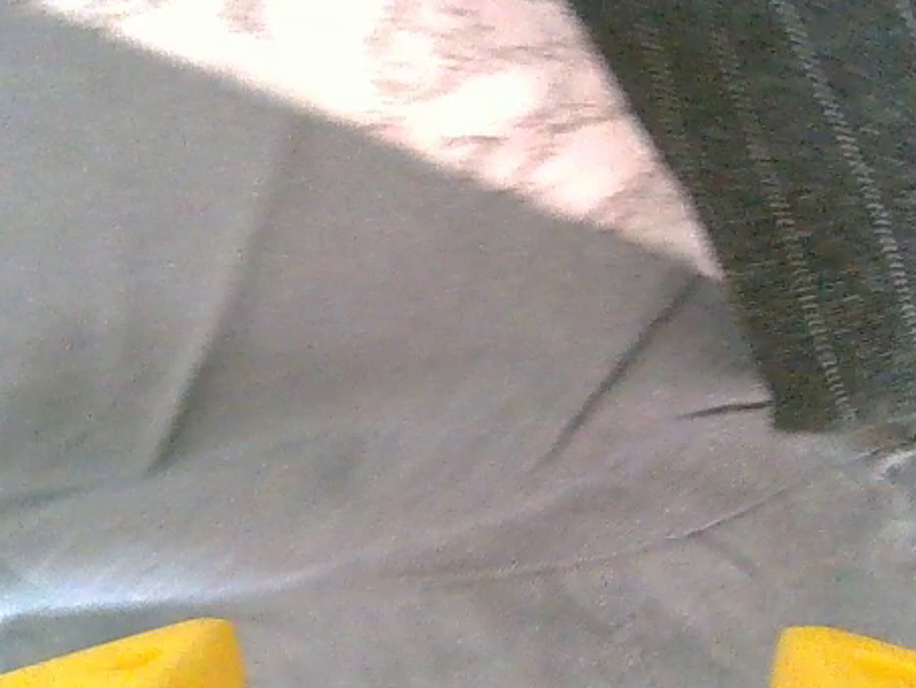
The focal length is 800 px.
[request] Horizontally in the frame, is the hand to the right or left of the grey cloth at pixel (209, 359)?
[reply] right
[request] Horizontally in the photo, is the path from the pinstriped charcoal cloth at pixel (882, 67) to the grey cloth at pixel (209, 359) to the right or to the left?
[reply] left
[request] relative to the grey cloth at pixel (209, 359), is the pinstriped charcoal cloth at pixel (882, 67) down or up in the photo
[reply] up
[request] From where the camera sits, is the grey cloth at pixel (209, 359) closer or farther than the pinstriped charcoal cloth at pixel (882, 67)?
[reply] farther
